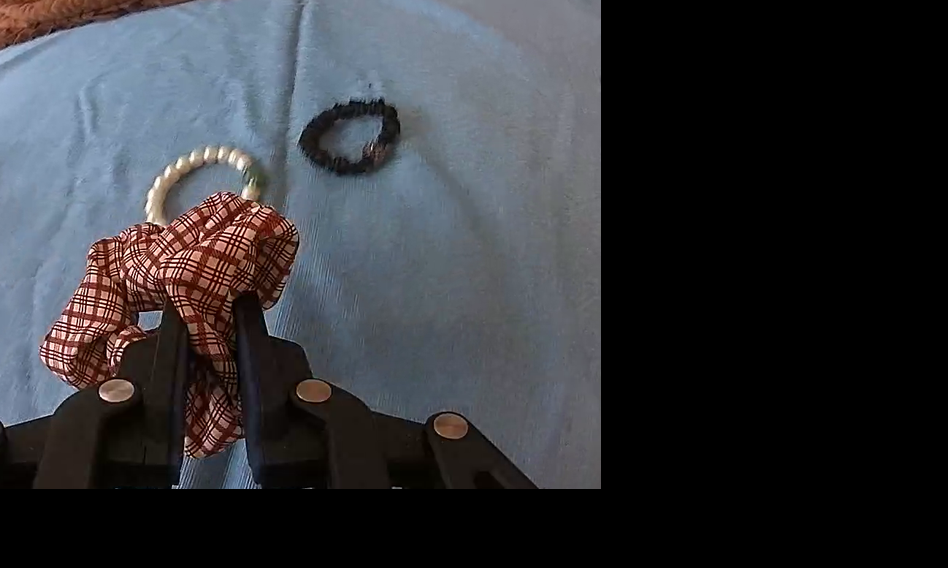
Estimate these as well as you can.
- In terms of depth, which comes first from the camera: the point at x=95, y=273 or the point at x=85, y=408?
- the point at x=85, y=408
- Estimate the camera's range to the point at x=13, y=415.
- 6.9 inches
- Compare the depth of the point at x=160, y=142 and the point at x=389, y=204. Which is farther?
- the point at x=160, y=142
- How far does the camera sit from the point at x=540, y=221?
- 8.1 inches
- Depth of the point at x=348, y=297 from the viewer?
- 7.9 inches
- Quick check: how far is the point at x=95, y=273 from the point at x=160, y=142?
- 6.7 inches
